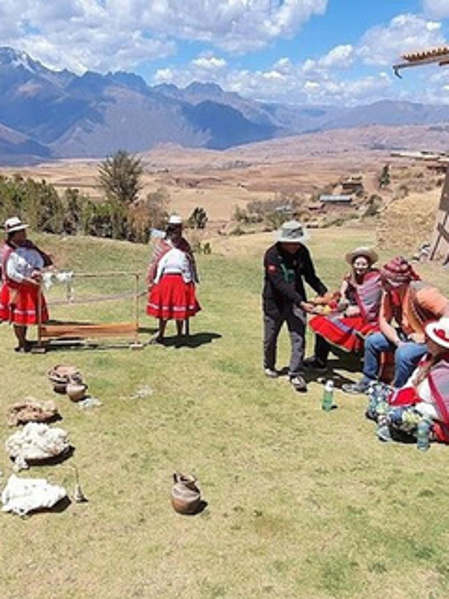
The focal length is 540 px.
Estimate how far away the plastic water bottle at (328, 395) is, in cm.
613.7
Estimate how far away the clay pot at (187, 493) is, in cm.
419.9
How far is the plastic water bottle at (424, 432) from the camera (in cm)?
527.7
